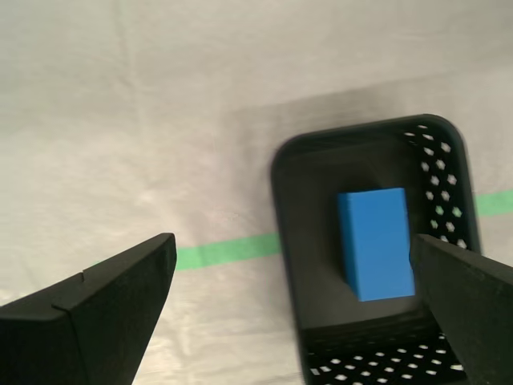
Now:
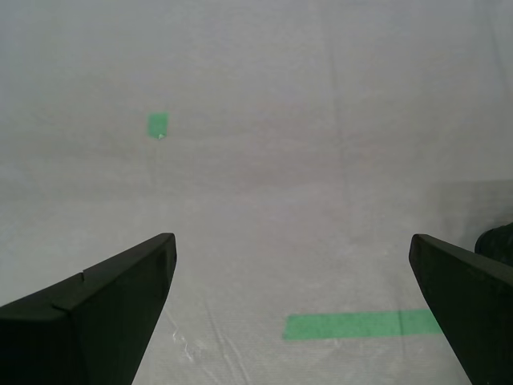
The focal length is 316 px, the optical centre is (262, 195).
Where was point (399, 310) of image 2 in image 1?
[198, 244]
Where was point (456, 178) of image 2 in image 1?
[255, 103]
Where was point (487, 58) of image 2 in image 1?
out of view
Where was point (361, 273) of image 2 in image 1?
[161, 214]
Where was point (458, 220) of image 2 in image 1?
[257, 149]
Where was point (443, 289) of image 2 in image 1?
on the gripper
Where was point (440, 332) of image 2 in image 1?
[237, 258]
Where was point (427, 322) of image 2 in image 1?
[225, 251]
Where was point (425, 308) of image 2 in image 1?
[222, 239]
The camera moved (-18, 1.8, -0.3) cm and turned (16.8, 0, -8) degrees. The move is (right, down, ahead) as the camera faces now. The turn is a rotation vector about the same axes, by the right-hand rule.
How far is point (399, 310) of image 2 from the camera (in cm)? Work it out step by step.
In image 1: (198, 244)
Lens distortion: small
With the camera's turn undone = (198, 244) rotated by (-16.8, 0, 8) degrees = (179, 335)
Shift in x = 179 - 399 = -220 px
Pixels from centre = 179 - 262 = -83 px
Depth = (focal length * move right - pixels from centre * move ahead) / shift = (316 * (-18) - (-83) * (-0.3)) / (-220) = (-5688 - 24.9) / (-220) = -5712.9 / (-220) = 26.0 cm
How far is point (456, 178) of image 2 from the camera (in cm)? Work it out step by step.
In image 1: (255, 103)
Lens distortion: small
With the camera's turn undone = (255, 103) rotated by (-16.8, 0, 8) degrees = (261, 198)
Shift in x = 261 - 456 = -195 px
Pixels from centre = 261 - 262 = -1 px
Depth = (focal length * move right - pixels from centre * move ahead) / shift = (316 * (-18) - (-1) * (-0.3)) / (-195) = (-5688 - 0.3) / (-195) = -5688.3 / (-195) = 29.2 cm
